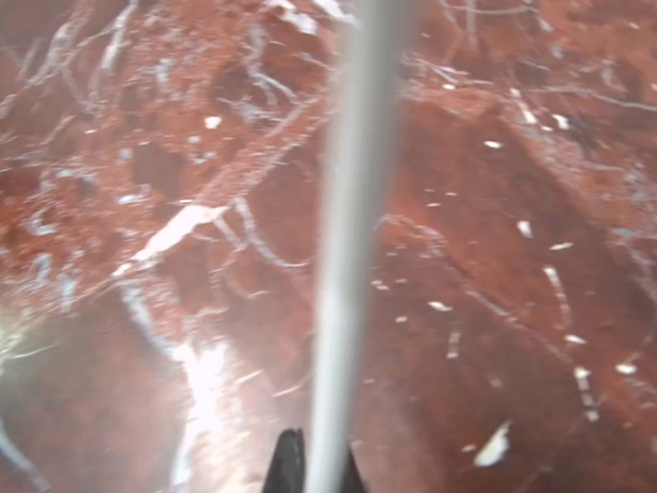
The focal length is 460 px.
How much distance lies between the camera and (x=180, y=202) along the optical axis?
203mm

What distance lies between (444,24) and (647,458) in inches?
6.40

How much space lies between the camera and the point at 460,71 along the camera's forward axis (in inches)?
7.45

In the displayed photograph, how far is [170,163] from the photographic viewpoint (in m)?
0.212

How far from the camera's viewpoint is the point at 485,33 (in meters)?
0.192

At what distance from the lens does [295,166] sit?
19.4 centimetres

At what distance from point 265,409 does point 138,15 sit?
0.713ft

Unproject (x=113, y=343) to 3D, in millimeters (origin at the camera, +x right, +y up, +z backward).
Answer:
(-88, -36, -189)

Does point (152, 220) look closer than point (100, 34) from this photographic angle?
Yes

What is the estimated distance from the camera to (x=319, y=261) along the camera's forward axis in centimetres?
17.7

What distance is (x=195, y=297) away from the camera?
7.35 inches

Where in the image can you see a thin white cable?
[366,98]

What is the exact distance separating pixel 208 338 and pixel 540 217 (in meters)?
0.129

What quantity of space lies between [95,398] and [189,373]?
0.041 metres

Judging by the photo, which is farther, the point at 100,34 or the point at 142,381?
the point at 100,34

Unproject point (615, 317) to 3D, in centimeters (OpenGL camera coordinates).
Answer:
(8.8, -2.0, -15.0)

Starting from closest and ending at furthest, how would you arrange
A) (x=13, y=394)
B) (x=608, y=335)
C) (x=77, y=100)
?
(x=608, y=335)
(x=13, y=394)
(x=77, y=100)

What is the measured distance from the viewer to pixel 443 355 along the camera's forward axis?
158 millimetres
